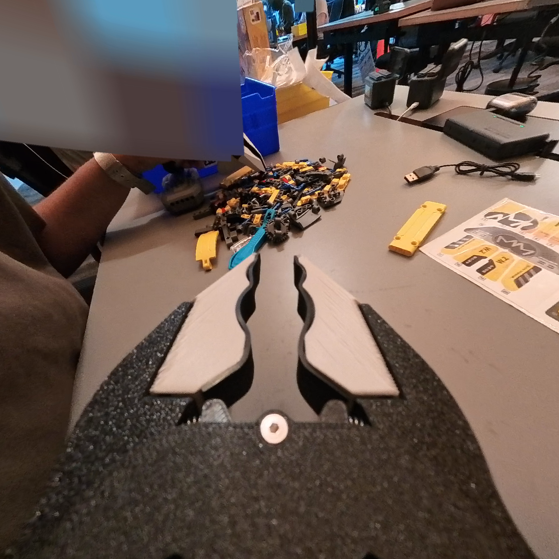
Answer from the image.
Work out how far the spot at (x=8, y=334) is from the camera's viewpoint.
About 177 millimetres
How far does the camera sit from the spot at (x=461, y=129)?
About 353 millimetres
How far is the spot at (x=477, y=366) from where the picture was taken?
About 158 millimetres
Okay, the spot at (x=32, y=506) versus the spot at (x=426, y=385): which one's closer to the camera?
The spot at (x=426, y=385)
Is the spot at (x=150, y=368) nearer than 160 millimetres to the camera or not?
Yes
